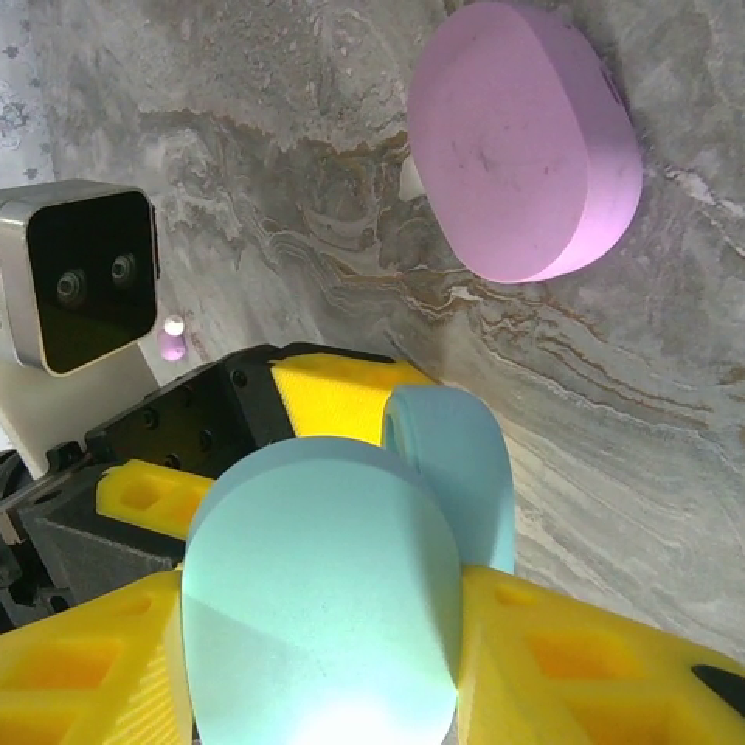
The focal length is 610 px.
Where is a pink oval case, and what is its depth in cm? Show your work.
Location: (525, 154)
Opposite edges: (421, 177), (620, 98)
Size in pixels = √((620 − 421)² + (177 − 98)²) = 214 px
Real size ≈ 4.3 cm
Depth = focal length × real size / size in pixels = 610 × 4.3 / 214 = 12.3 cm
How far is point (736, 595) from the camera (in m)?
0.126
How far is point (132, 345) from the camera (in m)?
0.192
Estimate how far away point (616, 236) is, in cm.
12.4
